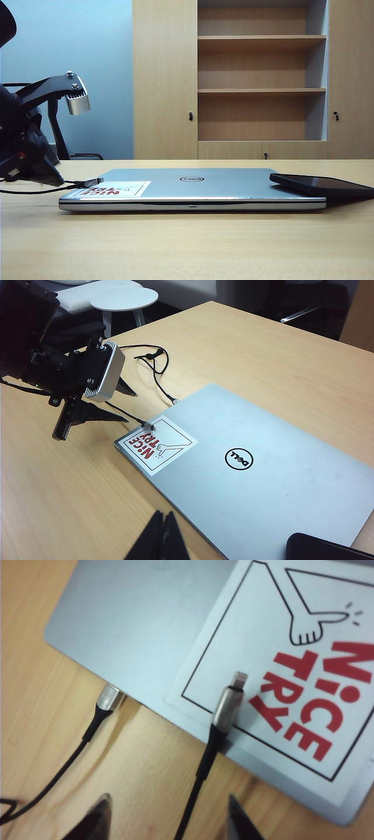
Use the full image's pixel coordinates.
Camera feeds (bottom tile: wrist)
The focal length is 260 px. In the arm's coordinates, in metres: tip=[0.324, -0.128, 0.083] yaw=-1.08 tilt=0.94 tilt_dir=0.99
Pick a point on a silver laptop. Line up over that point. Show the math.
Silver laptop: at (147, 618)
Going straight down, the gripper lands at: (226, 799)
Offset right in the picture ≈ -0.037 m
Offset up in the picture ≈ 0.100 m
Picture right, in the arm's axes = (cos(yaw), sin(yaw)) = (cos(-1.08), sin(-1.08)) = (0.471, -0.882)
Picture up, in the arm's axes = (-sin(yaw), cos(yaw)) = (0.882, 0.471)
Move = offset right * picture right + offset up * picture up = -0.037 * (0.471, -0.882) + 0.100 * (0.882, 0.471) = (0.071, 0.080) m
Goal = tip + move = (0.324, -0.128) + (0.071, 0.080) = (0.395, -0.048) m
Length of the move = sqrt(0.071^2 + 0.080^2) = 0.107 m
Lined up before the move (within 0.02 m)? 0.107 >= 0.02, so no
